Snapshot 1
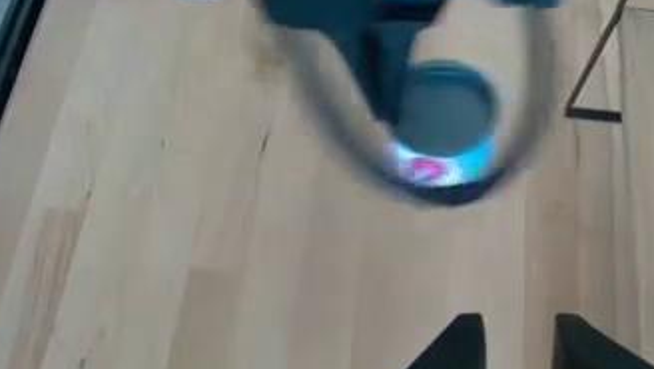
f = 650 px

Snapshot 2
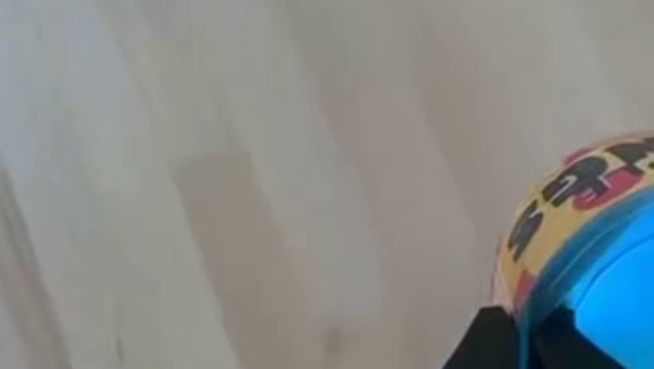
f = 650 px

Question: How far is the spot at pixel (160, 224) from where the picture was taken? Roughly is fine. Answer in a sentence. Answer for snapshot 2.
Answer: Measured from the camera, the spot at pixel (160, 224) is 0.37 m away.

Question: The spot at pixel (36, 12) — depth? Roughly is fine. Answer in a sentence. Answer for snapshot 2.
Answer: Measured from the camera, the spot at pixel (36, 12) is 0.42 m away.

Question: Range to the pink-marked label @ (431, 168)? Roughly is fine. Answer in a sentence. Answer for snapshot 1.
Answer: The pink-marked label @ (431, 168) sits 0.35 m from the camera.

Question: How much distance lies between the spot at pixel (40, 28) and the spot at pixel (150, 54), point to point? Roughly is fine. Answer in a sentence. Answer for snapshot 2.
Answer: The segment joining the spot at pixel (40, 28) and the spot at pixel (150, 54) has a length of 0.07 m.

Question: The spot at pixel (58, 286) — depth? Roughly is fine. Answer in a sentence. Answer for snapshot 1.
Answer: The spot at pixel (58, 286) sits 0.56 m from the camera.

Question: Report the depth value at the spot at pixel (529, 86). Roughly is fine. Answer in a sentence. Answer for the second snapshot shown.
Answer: Seen from the camera, the spot at pixel (529, 86) lies at a depth of 0.32 m.

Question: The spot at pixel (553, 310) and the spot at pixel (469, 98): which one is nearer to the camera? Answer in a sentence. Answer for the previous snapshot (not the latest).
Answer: Depth-wise, of the spot at pixel (553, 310) and the spot at pixel (469, 98), the nearer is the spot at pixel (469, 98).

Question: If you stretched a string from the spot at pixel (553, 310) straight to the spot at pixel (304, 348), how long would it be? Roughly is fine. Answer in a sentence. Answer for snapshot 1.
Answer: The segment joining the spot at pixel (553, 310) and the spot at pixel (304, 348) has a length of 0.21 m.

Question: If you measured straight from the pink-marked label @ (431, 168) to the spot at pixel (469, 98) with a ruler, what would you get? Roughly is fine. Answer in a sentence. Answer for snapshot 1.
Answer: The pink-marked label @ (431, 168) and the spot at pixel (469, 98) sit about 0.05 m from each other.

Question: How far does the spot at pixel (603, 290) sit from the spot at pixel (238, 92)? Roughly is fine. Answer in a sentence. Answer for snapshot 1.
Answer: The 3D distance between the spot at pixel (238, 92) and the spot at pixel (603, 290) comes to 0.38 m.

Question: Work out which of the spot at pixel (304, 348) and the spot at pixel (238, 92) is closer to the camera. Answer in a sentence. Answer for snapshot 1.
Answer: Out of the spot at pixel (304, 348) and the spot at pixel (238, 92), closest to the camera is the spot at pixel (304, 348).

